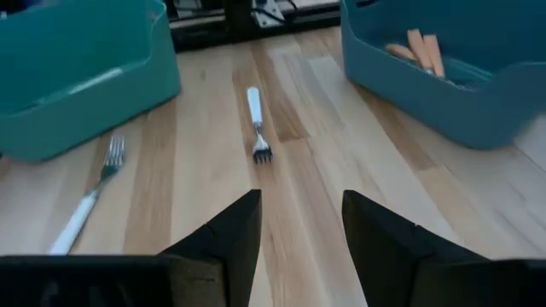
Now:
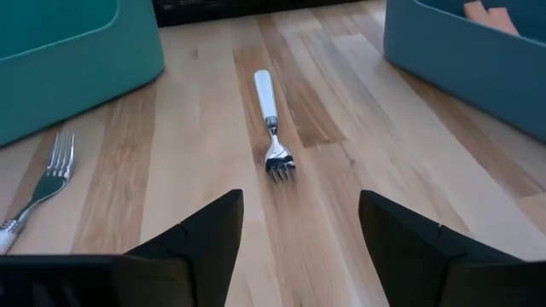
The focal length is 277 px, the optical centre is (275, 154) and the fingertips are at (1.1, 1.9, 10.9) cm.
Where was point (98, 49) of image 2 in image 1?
[138, 79]
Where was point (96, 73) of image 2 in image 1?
[136, 94]
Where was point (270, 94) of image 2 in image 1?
[258, 105]
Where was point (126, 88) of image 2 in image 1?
[154, 103]
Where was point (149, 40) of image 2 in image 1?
[171, 69]
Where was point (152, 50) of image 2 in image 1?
[172, 76]
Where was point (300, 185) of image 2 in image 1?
[275, 167]
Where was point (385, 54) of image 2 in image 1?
[344, 72]
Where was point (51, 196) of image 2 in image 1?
[112, 177]
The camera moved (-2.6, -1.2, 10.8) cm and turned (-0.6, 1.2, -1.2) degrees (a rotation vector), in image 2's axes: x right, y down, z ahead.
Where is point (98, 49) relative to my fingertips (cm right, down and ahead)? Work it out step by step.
In image 1: (138, 79)
Lens distortion: small
Corrected for the turn = (138, 79) rotated by (0.6, -1.2, 1.2) degrees = (132, 72)
Shift in x = 132 - 98 = 34 px
Pixels from centre = 132 - 275 = -143 px
Depth = (focal length * move right - pixels from centre * move ahead) / shift = (277 * (-2.6) - (-143) * 10.8) / 34 = (-720.2 - (-1544.4)) / 34 = 824.2 / 34 = 24.2 cm
Right of the camera: about -15.7 cm
Down from the camera: about -9.2 cm
From the fingertips = (right, down, depth) - fingertips = (-15.7, -9.2, 24.2) - (1.1, 1.9, 10.9) = (-16.8, -11.1, 13.3) cm
Would the fingertips close on that exact spot? no
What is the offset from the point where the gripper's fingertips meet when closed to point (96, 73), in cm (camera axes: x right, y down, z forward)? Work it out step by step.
In image 1: (136, 94)
Lens distortion: small
Corrected for the turn = (136, 94) rotated by (0.6, -1.2, 1.2) degrees = (130, 87)
Shift in x = 130 - 96 = 34 px
Pixels from centre = 130 - 275 = -145 px
Depth = (focal length * move right - pixels from centre * move ahead) / shift = (277 * (-2.6) - (-145) * 10.8) / 34 = (-720.2 - (-1566)) / 34 = 845.8 / 34 = 24.9 cm
Right of the camera: about -16.3 cm
Down from the camera: about -7.3 cm
From the fingertips = (right, down, depth) - fingertips = (-16.3, -7.3, 24.9) - (1.1, 1.9, 10.9) = (-17.4, -9.2, 14.0) cm
Would the fingertips close on that exact spot? no
